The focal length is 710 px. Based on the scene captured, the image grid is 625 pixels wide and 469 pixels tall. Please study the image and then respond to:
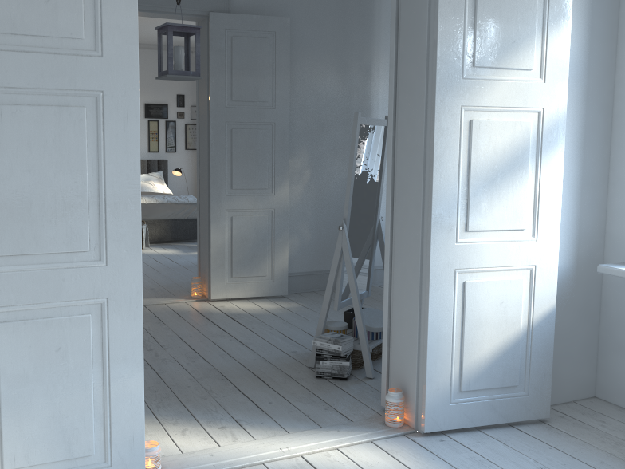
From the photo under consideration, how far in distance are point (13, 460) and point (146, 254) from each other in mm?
5977

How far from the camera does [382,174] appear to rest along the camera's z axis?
436cm

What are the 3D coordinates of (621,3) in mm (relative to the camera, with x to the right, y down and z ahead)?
(1534, -1147, 3521)

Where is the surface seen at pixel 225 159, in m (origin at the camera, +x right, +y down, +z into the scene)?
(-0.72, -0.61, 5.78)

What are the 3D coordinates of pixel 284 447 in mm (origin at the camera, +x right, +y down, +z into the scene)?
(-123, 919, 3064)

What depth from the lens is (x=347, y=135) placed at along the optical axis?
6.37 metres

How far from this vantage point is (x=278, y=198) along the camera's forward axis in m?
5.96

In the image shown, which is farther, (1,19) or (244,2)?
(244,2)

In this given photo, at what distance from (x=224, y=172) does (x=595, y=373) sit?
325cm

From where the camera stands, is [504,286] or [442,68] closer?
[442,68]

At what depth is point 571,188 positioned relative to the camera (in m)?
3.53

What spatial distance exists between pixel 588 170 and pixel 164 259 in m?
5.41

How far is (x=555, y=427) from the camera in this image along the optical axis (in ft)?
11.0

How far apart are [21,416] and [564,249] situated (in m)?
2.59

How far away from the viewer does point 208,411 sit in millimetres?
3487

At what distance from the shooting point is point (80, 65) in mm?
2356

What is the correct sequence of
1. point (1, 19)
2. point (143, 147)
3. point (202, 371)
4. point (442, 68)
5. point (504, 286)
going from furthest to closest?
point (143, 147), point (202, 371), point (504, 286), point (442, 68), point (1, 19)

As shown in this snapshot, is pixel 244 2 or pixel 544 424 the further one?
pixel 244 2

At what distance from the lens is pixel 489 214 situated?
10.4ft

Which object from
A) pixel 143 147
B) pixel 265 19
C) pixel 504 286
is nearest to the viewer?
pixel 504 286

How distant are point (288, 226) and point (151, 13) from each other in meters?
2.03

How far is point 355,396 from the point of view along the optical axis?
3.74 m

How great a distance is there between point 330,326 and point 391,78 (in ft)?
5.09
